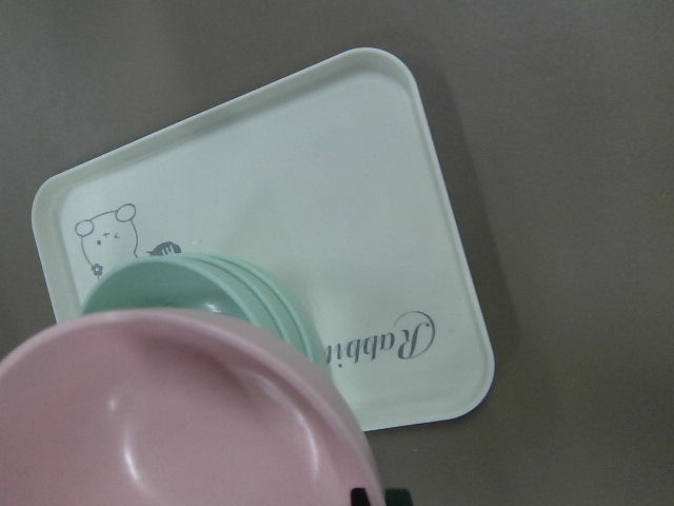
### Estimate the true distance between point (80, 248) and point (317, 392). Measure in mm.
271 mm.

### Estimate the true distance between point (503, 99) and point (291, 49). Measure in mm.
134 mm.

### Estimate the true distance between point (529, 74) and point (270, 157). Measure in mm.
160 mm.

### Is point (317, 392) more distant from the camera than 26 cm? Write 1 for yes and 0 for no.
0

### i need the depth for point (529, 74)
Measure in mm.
263 mm.

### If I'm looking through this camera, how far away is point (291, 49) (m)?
0.305 m.

